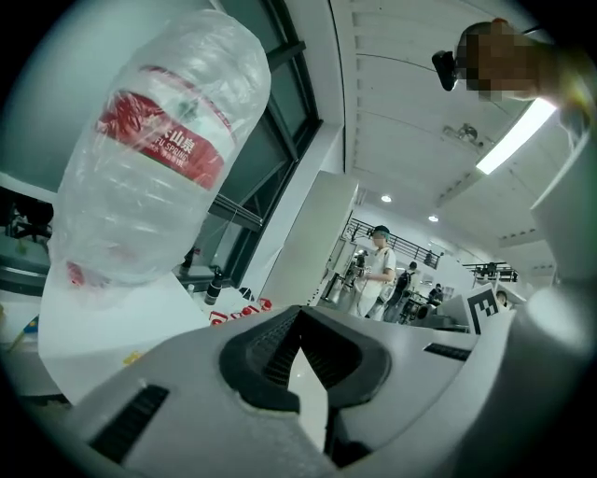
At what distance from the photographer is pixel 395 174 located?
202.1cm

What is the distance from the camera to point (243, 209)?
1.056 metres

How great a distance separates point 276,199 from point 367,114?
5.216ft

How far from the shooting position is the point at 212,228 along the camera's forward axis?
4.310 ft

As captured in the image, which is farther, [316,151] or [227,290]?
[316,151]

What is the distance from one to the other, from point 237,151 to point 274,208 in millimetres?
1159

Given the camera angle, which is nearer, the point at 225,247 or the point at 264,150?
the point at 264,150

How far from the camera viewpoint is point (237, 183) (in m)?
1.160

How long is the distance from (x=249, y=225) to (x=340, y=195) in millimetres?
869

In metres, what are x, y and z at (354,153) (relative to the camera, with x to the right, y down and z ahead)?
(0.975, -1.440, 2.106)

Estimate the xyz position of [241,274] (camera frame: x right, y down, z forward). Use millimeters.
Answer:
(-566, 364, 1326)

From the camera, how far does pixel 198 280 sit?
1017mm

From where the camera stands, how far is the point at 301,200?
4.346 feet

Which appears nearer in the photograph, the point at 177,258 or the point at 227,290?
the point at 177,258

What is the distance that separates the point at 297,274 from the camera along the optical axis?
1.203 metres

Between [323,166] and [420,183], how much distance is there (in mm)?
1868

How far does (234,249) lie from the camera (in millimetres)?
1395

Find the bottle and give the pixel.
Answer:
(154, 160)
